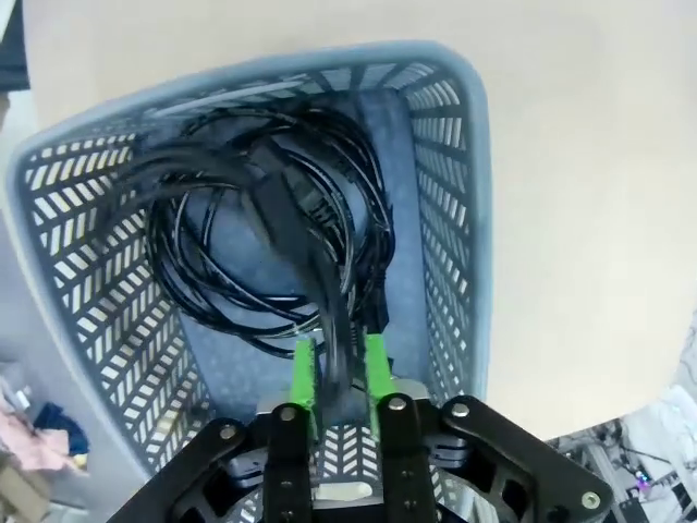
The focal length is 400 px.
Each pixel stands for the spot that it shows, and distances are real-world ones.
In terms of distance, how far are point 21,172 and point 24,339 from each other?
199.9cm

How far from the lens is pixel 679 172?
0.26 meters

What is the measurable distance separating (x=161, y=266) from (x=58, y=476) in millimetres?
2971

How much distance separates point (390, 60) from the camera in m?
0.13

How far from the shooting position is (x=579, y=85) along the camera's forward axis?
235 mm

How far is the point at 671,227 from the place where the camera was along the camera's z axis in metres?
0.28

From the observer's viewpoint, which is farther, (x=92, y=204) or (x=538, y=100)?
(x=538, y=100)

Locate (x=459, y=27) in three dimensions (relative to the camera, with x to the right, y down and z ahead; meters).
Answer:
(0.073, -0.160, 0.224)

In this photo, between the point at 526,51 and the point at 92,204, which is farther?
the point at 526,51

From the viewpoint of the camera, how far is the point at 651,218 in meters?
0.28

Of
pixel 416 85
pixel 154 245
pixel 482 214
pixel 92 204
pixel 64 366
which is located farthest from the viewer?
pixel 64 366

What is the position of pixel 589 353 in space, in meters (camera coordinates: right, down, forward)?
(0.235, 0.085, 0.332)

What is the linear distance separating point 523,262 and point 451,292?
0.12 m

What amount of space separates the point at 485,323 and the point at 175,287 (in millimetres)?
227

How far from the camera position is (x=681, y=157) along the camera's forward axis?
251mm

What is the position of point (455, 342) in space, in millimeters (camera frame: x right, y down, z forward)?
(59, 42, 213)

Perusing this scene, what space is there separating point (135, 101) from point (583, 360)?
0.41m

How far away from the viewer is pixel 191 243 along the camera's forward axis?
27.4 cm

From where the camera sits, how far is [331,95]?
0.789 ft

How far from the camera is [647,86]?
9.02 inches

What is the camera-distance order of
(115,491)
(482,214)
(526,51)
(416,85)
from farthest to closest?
(115,491), (526,51), (416,85), (482,214)

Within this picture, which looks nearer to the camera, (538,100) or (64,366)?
(538,100)

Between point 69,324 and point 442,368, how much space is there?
23.7 centimetres
